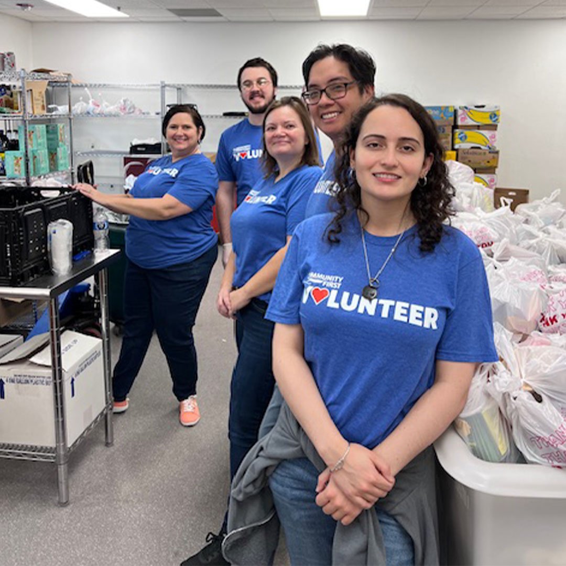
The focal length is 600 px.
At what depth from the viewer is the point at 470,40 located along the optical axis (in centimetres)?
694

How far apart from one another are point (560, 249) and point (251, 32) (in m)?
5.80

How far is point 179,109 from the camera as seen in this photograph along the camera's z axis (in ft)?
8.86

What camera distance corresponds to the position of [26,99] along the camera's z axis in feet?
16.9

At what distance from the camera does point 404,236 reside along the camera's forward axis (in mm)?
1145

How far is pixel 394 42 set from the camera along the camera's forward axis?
7023 mm

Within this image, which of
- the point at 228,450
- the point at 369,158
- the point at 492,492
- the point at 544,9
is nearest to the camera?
the point at 492,492

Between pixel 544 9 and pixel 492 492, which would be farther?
pixel 544 9

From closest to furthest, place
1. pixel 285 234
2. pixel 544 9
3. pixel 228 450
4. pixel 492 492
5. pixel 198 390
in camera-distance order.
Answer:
1. pixel 492 492
2. pixel 285 234
3. pixel 228 450
4. pixel 198 390
5. pixel 544 9

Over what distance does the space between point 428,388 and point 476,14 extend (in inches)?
259

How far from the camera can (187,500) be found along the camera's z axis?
2.25 metres

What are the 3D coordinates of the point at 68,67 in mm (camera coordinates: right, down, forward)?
(-2721, -2734, 7574)

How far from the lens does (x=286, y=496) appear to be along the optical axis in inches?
47.8

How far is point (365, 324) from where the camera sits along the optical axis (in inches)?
42.6

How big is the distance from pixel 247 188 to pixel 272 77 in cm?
53

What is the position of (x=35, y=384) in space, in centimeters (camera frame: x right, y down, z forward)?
(-89, 37, 216)

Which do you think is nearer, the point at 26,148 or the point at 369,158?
the point at 369,158

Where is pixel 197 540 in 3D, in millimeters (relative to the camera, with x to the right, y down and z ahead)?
(-291, 874, 2027)

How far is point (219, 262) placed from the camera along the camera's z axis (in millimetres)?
6434

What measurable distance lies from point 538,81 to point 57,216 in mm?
6458

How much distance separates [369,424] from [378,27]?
22.3ft

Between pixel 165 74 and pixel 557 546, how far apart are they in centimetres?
737

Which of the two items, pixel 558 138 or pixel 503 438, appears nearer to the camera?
pixel 503 438
